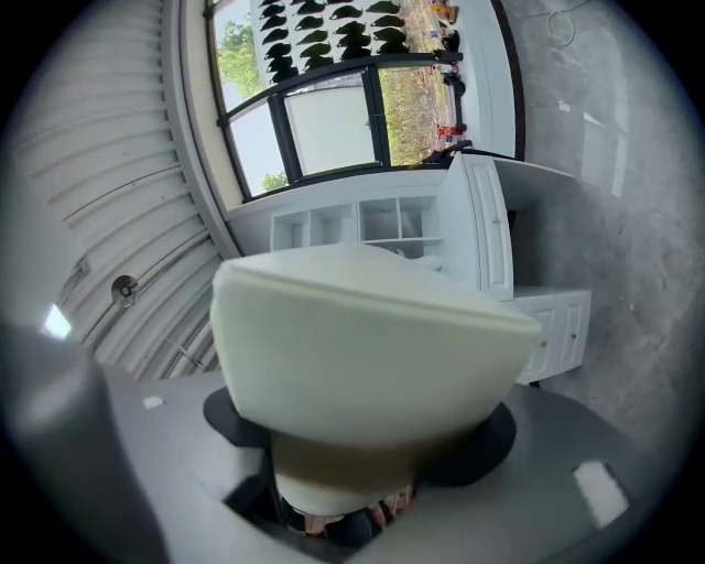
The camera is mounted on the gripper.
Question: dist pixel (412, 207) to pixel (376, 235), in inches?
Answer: 13.5

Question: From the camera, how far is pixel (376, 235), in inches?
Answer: 49.3

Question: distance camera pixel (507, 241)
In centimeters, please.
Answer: 46.7

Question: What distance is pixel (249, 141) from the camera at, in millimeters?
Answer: 1198

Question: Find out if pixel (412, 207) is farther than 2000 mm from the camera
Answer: no

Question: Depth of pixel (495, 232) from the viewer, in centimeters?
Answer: 47.8

